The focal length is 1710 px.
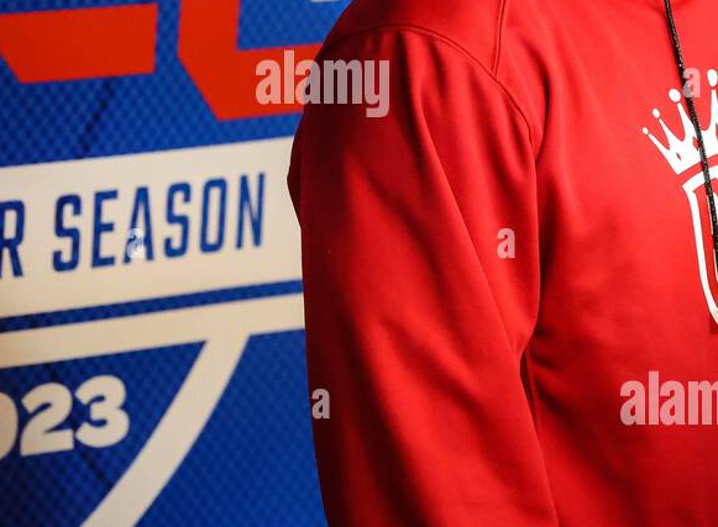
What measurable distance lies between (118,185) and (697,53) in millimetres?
863

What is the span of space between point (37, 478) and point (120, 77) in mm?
522

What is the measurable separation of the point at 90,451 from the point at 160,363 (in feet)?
0.47

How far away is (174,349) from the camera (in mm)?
2245

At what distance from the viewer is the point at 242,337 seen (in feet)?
7.50

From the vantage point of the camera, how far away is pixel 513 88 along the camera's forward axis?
4.78 ft

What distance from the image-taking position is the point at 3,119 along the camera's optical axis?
2134 mm

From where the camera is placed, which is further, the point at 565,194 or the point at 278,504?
the point at 278,504

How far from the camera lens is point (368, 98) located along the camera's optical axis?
1.42m

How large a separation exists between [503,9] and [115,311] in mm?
895

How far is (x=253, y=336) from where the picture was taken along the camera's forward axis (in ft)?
7.52

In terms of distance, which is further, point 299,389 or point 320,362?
point 299,389

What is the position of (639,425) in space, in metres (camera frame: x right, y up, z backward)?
(0.25, -0.14, -1.54)

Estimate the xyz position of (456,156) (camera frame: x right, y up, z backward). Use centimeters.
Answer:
(8, 9, -143)

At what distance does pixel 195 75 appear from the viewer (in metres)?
2.22

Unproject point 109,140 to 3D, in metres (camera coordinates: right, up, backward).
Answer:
(-0.32, 0.16, -2.18)

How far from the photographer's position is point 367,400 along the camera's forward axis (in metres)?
1.41

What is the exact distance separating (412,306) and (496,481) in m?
0.16

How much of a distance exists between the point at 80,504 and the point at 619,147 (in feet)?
3.28

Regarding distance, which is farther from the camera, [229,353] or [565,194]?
[229,353]

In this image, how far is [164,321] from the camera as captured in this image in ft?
7.33
